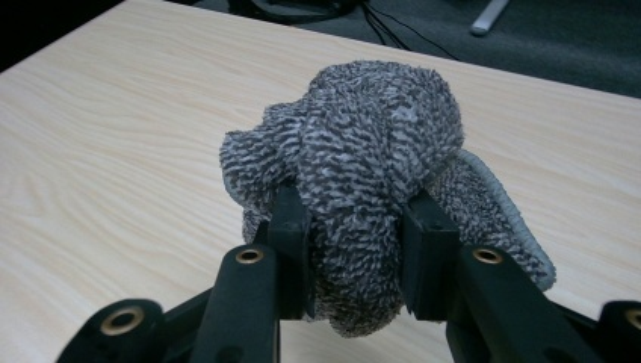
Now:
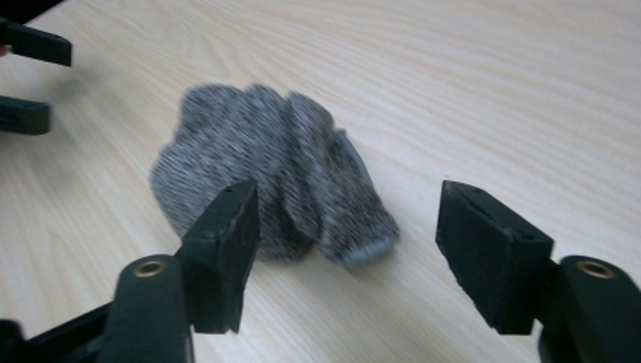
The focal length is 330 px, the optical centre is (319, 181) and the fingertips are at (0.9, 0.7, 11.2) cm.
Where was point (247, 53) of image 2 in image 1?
[65, 190]
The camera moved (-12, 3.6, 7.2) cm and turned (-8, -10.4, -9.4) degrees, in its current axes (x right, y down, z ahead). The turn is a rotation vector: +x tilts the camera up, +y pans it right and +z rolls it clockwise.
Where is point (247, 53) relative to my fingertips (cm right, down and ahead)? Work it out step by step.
In image 1: (65, 190)
Lens distortion: small
Corrected for the turn = (65, 190) rotated by (8, 10.4, 9.4) degrees = (152, 112)
Shift in x = 152 - 247 = -95 px
Pixels from centre = 152 - 319 = -167 px
Depth = (focal length * move right - pixels from centre * move ahead) / shift = (330 * (-12) - (-167) * 7.2) / (-95) = (-3960 - (-1202.4)) / (-95) = -2757.6 / (-95) = 29.0 cm
Right of the camera ~ -6.5 cm
Down from the camera ~ -11.3 cm
Offset = (right, down, depth) - fingertips = (-6.5, -11.3, 29.0) - (0.9, 0.7, 11.2) = (-7.4, -12.0, 17.8) cm
Is that point where the fingertips would close? no
